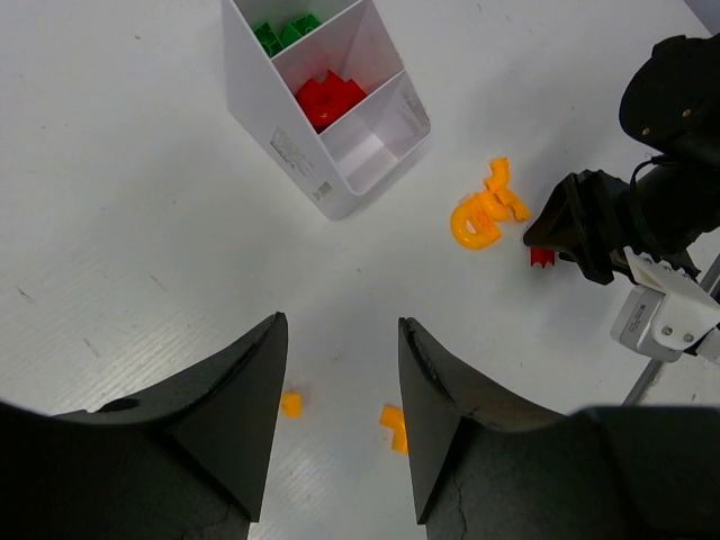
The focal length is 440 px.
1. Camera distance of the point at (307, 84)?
34.2 centimetres
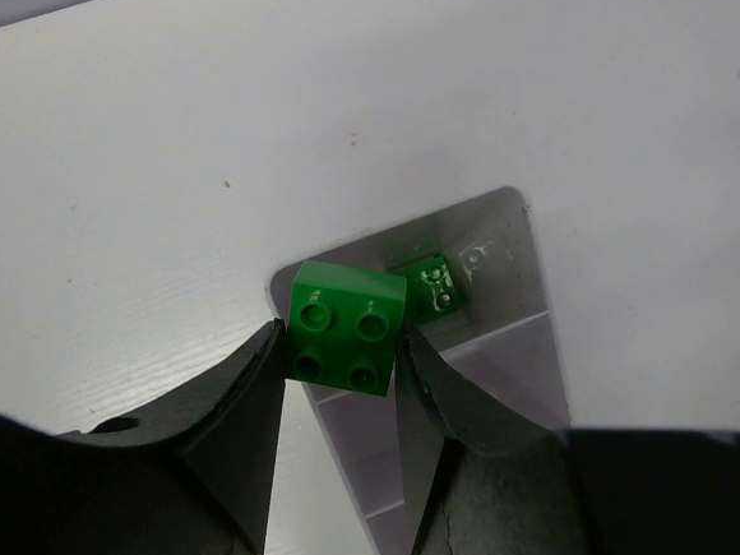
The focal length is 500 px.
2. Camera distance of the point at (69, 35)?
30.7 centimetres
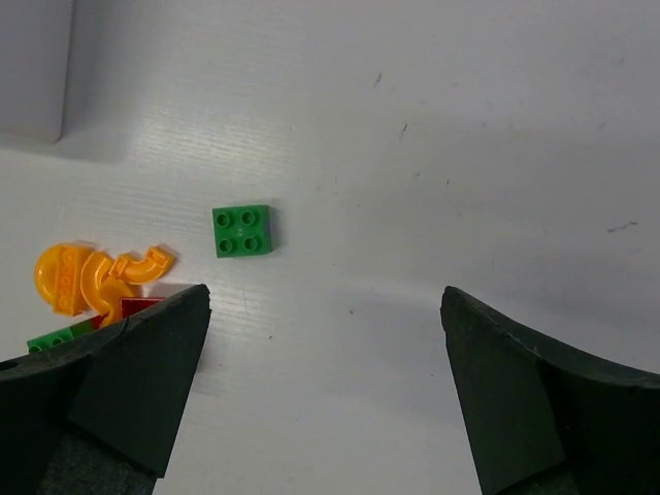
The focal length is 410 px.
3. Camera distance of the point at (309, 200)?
26.8 centimetres
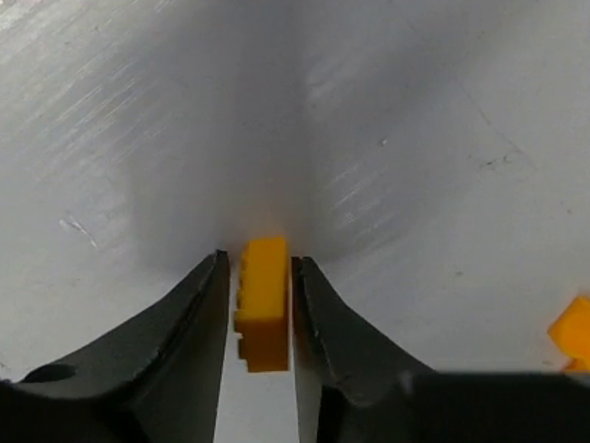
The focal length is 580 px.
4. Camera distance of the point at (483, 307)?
17.1 centimetres
